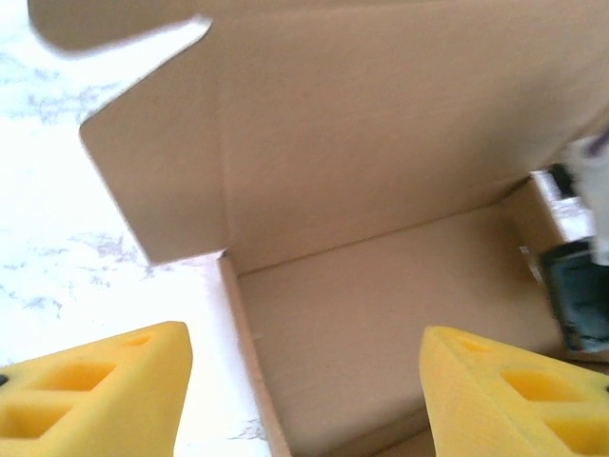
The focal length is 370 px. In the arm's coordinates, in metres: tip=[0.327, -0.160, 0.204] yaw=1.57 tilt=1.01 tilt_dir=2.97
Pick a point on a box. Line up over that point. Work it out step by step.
Box: pixel (341, 145)
Where the gripper would land: (237, 389)
Gap right in the image ~ 0.024 m
Gap up in the image ~ 0.096 m
Image right, in the arm's axes = (cos(yaw), sin(yaw)) = (cos(1.57), sin(1.57)) = (0.001, 1.000)
Image up, in the arm's axes = (-sin(yaw), cos(yaw)) = (-1.000, 0.001)
Move = gap right * image right + gap up * image up = 0.024 * (0.001, 1.000) + 0.096 * (-1.000, 0.001) = (-0.096, 0.024) m
Goal = tip + move = (0.327, -0.160) + (-0.096, 0.024) = (0.231, -0.136) m
Distance to move = sqrt((-0.096)**2 + 0.024**2) = 0.099 m
Lined up already (within 0.02 m)? 0.099 >= 0.02, so no
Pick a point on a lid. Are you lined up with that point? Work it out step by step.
Lid: pixel (322, 124)
Where the gripper would land: (237, 389)
Gap right in the image ~ 0.010 m
Gap up in the image ~ 0.091 m
Image right, in the arm's axes = (cos(yaw), sin(yaw)) = (cos(1.57), sin(1.57)) = (0.001, 1.000)
Image up, in the arm's axes = (-sin(yaw), cos(yaw)) = (-1.000, 0.001)
Move = gap right * image right + gap up * image up = 0.010 * (0.001, 1.000) + 0.091 * (-1.000, 0.001) = (-0.091, 0.010) m
Goal = tip + move = (0.327, -0.160) + (-0.091, 0.010) = (0.236, -0.150) m
Distance to move = sqrt((-0.091)**2 + 0.010**2) = 0.092 m
Lined up (within 0.02 m)? 0.092 >= 0.02, so no
